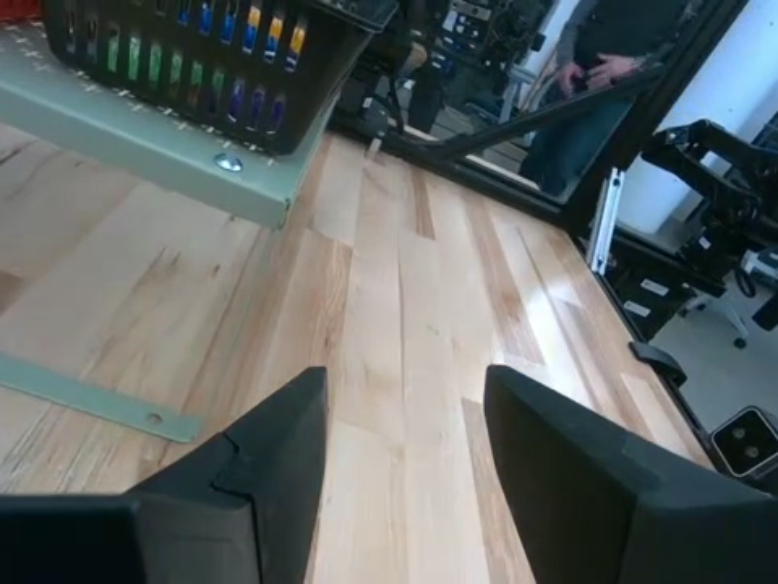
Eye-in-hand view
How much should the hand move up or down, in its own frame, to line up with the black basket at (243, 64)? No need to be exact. 7 centimetres up
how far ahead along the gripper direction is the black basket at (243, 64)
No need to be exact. 9 centimetres
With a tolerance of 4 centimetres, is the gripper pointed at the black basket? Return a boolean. false
